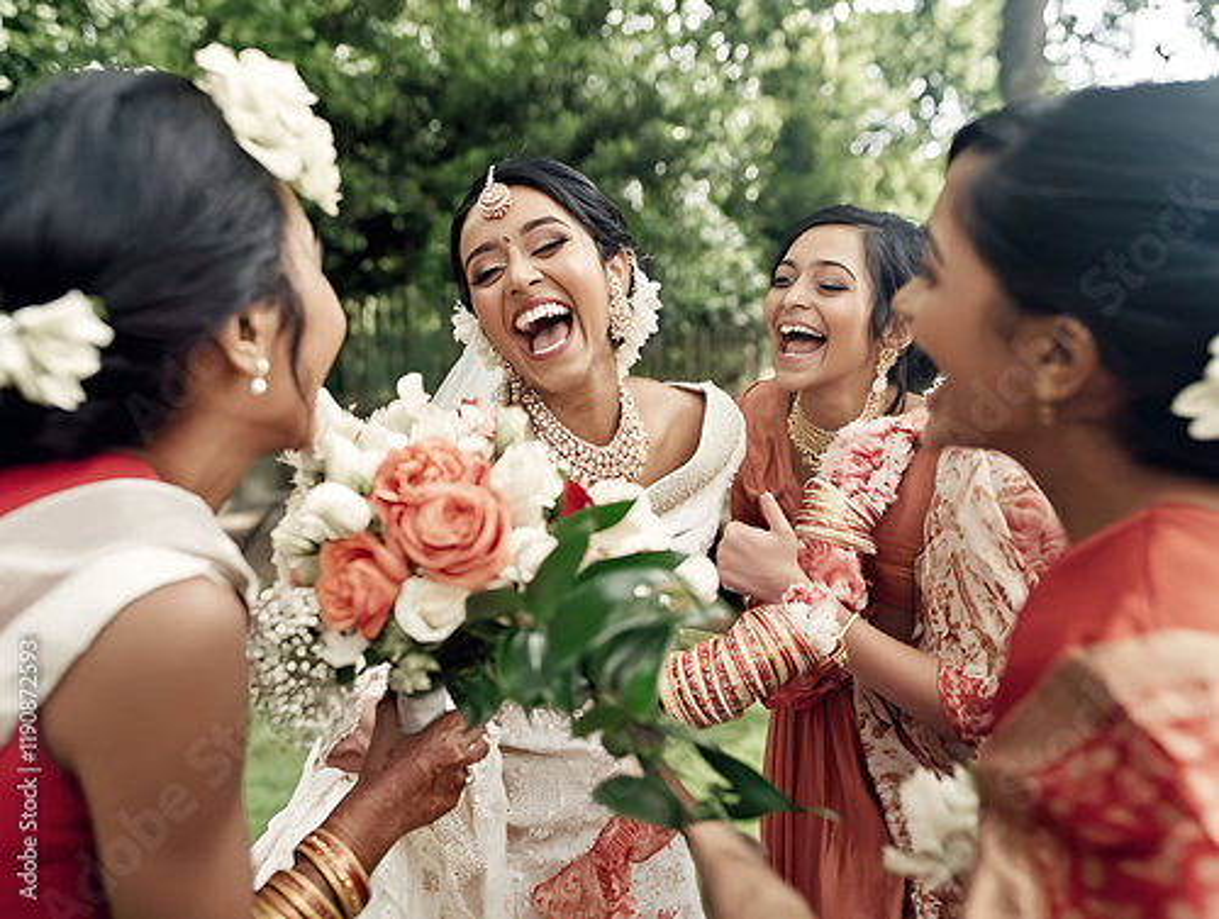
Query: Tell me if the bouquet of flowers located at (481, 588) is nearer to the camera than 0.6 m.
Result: No.
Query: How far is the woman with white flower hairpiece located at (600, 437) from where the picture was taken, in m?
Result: 1.777 m.
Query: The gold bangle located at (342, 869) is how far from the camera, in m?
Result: 1.242 m.
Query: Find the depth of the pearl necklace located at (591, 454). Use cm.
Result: 174.6 cm.
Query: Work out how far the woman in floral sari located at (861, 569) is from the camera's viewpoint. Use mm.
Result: 1557 mm.
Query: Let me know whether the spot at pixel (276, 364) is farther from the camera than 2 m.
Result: No.
